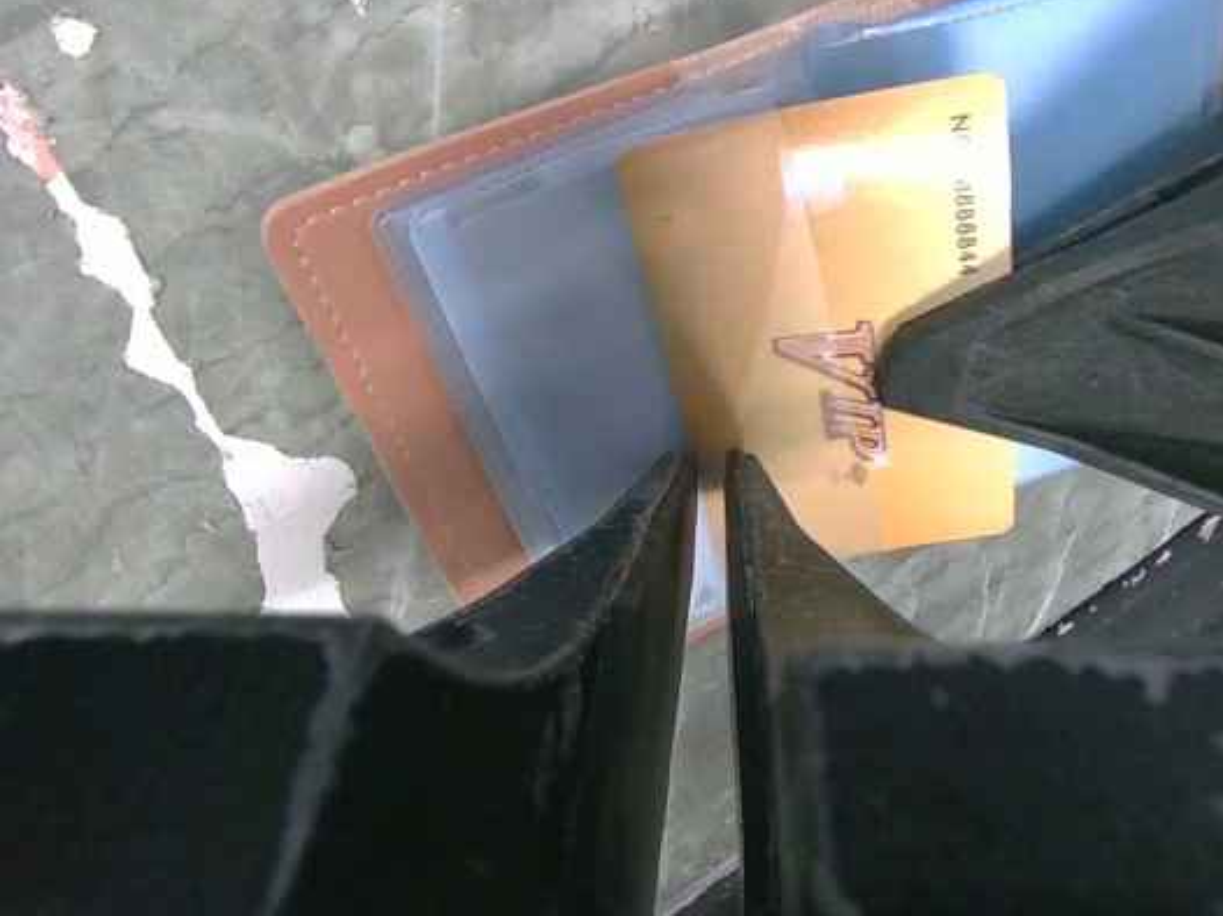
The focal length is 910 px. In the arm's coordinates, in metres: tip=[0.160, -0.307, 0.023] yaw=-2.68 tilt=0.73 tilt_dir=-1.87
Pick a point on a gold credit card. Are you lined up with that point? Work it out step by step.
Gold credit card: pixel (791, 254)
Where the gripper would land if lowered vertically: (698, 439)
Offset right in the picture ≈ 0.007 m
Offset up in the picture ≈ 0.037 m
Picture right, in the arm's axes = (cos(yaw), sin(yaw)) = (cos(-2.68), sin(-2.68)) = (-0.895, -0.445)
Picture up, in the arm's axes = (-sin(yaw), cos(yaw)) = (0.445, -0.895)
Move = offset right × picture right + offset up × picture up = 0.007 × (-0.895, -0.445) + 0.037 × (0.445, -0.895) = (0.010, -0.036) m
New position = tip + move = (0.160, -0.307) + (0.010, -0.036) = (0.170, -0.343) m
Distance to move = √(0.010² + (-0.036)²) = 0.037 m
Lined up (within 0.02 m)? 0.037 ≥ 0.02, so no
